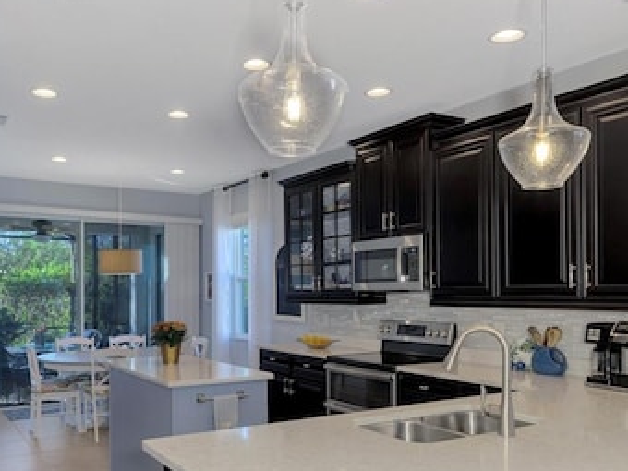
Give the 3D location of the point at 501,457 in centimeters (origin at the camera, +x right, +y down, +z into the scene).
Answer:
(55, 66, 181)

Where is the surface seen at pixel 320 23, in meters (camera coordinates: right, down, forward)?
(0.02, -1.00, 2.92)

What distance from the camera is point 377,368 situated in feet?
12.8

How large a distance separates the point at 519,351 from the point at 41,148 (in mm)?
4187

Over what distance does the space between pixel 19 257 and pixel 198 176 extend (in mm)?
2290

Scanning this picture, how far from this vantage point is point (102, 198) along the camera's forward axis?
690cm

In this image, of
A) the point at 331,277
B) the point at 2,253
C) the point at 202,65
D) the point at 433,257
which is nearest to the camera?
the point at 202,65

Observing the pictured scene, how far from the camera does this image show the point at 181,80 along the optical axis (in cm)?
360

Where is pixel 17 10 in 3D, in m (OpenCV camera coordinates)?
(-1.34, -1.02, 2.58)

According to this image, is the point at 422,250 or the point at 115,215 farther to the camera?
the point at 115,215

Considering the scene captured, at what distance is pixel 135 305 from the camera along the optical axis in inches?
284

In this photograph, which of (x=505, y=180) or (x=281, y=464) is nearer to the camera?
(x=281, y=464)

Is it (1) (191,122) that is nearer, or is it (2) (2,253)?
(1) (191,122)

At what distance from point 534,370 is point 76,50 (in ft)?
10.3

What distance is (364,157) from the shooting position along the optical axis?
4.65 meters

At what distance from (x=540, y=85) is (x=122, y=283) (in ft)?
19.4

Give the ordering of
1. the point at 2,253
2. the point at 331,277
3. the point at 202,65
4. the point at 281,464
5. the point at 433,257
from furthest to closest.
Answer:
the point at 2,253, the point at 331,277, the point at 433,257, the point at 202,65, the point at 281,464

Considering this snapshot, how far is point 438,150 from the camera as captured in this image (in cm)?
408

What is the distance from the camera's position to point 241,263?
23.0 feet

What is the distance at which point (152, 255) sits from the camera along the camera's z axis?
738 centimetres

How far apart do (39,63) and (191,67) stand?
85cm

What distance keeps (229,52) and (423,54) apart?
3.46 feet

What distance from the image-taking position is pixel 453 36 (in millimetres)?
3176
